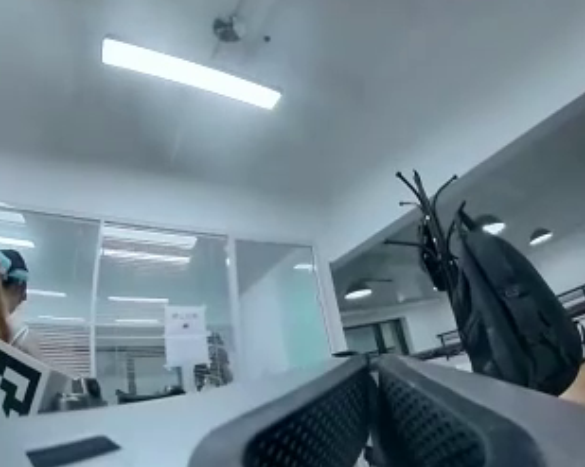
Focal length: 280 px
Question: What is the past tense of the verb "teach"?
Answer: Taught

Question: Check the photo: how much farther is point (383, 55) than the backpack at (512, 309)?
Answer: roughly 188 centimeters

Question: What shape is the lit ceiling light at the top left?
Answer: It is a long, thin rectangle.

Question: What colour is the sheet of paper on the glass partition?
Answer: White

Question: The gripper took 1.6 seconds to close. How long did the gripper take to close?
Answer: 1.6 seconds

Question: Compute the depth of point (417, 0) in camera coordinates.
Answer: roughly 191 centimeters

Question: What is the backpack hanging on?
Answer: The backpack is hanging on a coat stand.

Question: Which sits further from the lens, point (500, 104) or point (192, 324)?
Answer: point (192, 324)

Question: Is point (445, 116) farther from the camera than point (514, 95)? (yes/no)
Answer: yes

